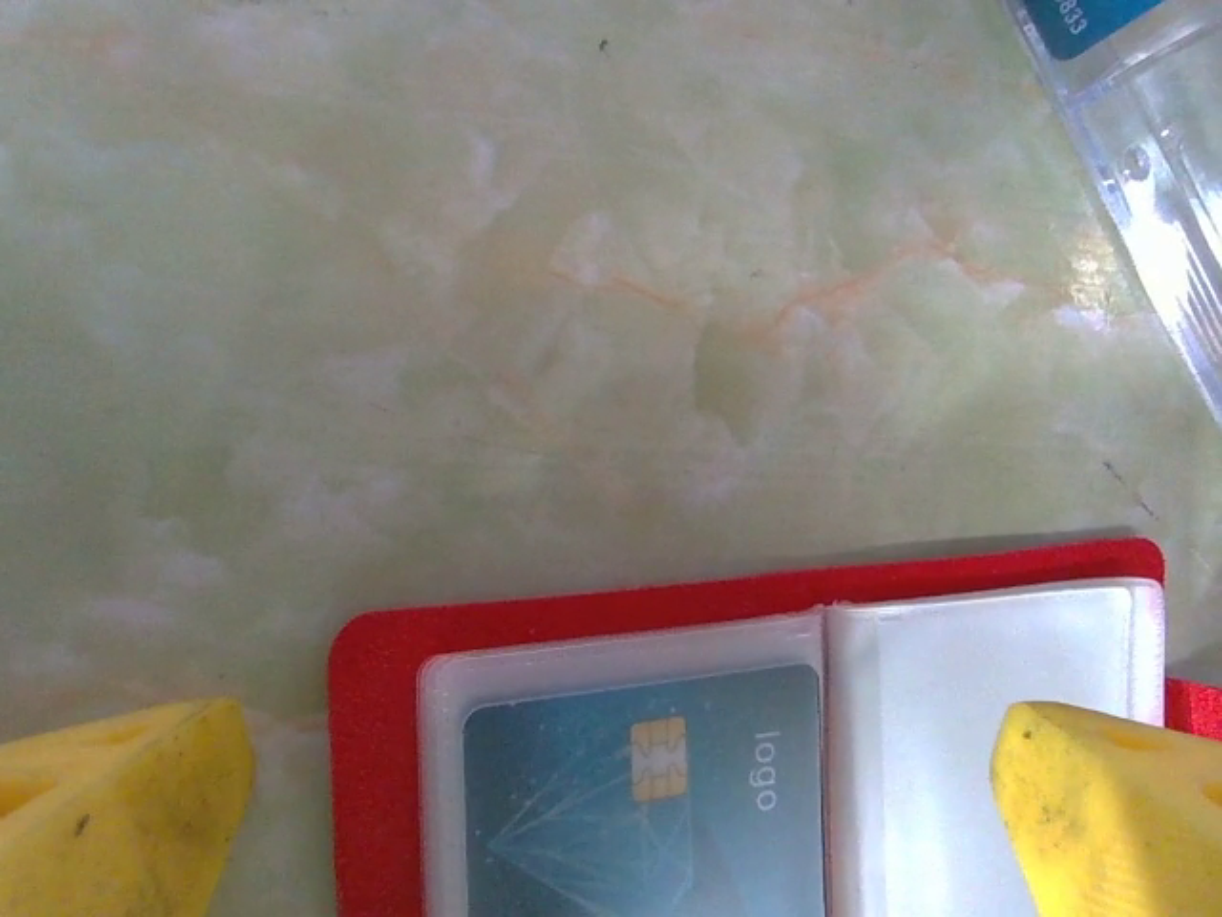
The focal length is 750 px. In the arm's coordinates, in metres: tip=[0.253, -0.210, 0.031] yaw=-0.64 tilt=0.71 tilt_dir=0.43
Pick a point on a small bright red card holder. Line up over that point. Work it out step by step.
Small bright red card holder: pixel (384, 650)
Spot straight below the gripper: (591, 677)
Error right in the picture ≈ -0.027 m
Error up in the picture ≈ 0.003 m
Picture right, in the arm's axes = (cos(yaw), sin(yaw)) = (cos(-0.64), sin(-0.64)) = (0.802, -0.597)
Picture up, in the arm's axes = (-sin(yaw), cos(yaw)) = (0.597, 0.802)
Move = error right × picture right + error up × picture up = -0.027 × (0.802, -0.597) + 0.003 × (0.597, 0.802) = (-0.020, 0.019) m
Target = tip + move = (0.253, -0.210) + (-0.020, 0.019) = (0.233, -0.191) m
Length of the move = √((-0.020)² + 0.019²) = 0.028 m
Already lined up (within 0.02 m)? 0.028 ≥ 0.02, so no
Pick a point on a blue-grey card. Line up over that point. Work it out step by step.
Blue-grey card: pixel (646, 801)
Spot straight below the gripper: (591, 677)
Error right in the picture ≈ 0.009 m
Error up in the picture ≈ -0.018 m
Picture right, in the arm's axes = (cos(yaw), sin(yaw)) = (cos(-0.64), sin(-0.64)) = (0.802, -0.597)
Picture up, in the arm's axes = (-sin(yaw), cos(yaw)) = (0.597, 0.802)
Move = error right × picture right + error up × picture up = 0.009 × (0.802, -0.597) + (-0.018) × (0.597, 0.802) = (-0.004, -0.020) m
Target = tip + move = (0.253, -0.210) + (-0.004, -0.020) = (0.249, -0.230) m
Length of the move = √((-0.004)² + (-0.020)²) = 0.02040 m
Already lined up (within 0.02 m)? 0.02040 ≥ 0.02, so no
